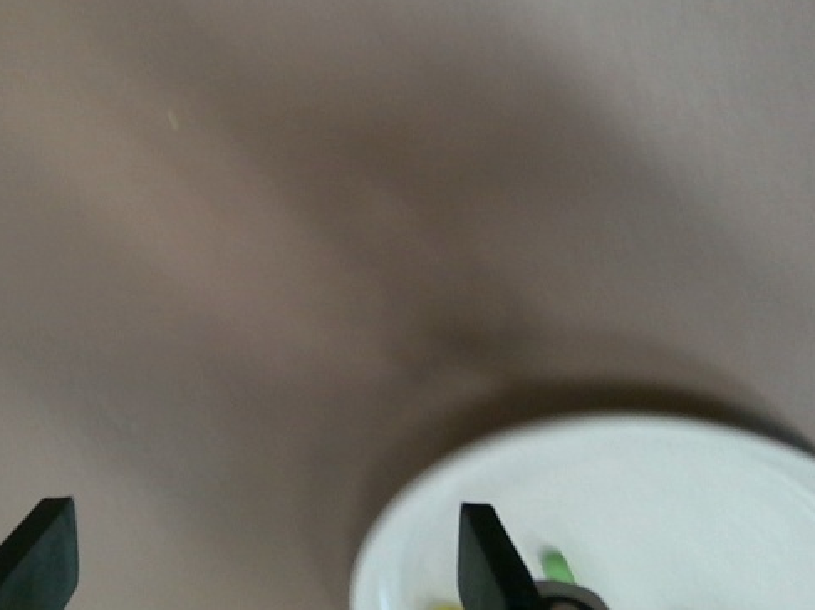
### Tell me how far the end effector's fingertips are from the beige plate at (648, 510). In millimeters, please. No need to be exact. Don't use digits.
one hundred forty-seven millimetres

